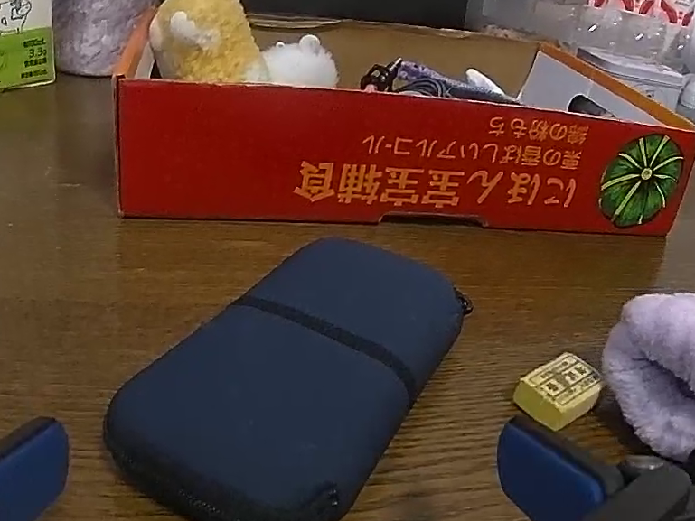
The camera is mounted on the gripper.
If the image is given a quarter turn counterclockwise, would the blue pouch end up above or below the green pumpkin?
Below
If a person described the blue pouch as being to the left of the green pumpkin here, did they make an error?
No
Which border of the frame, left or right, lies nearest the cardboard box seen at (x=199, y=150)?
Left
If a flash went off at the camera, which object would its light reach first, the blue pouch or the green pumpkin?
The blue pouch
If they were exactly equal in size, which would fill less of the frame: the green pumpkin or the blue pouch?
The green pumpkin
